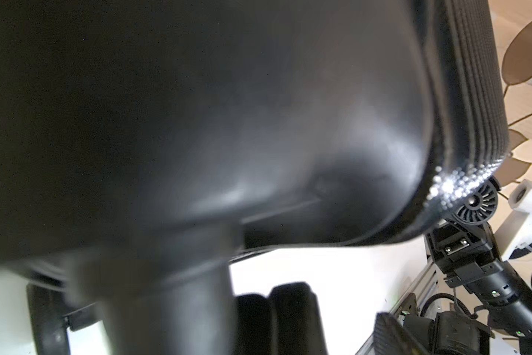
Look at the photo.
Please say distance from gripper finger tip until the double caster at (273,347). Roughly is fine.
4 centimeters

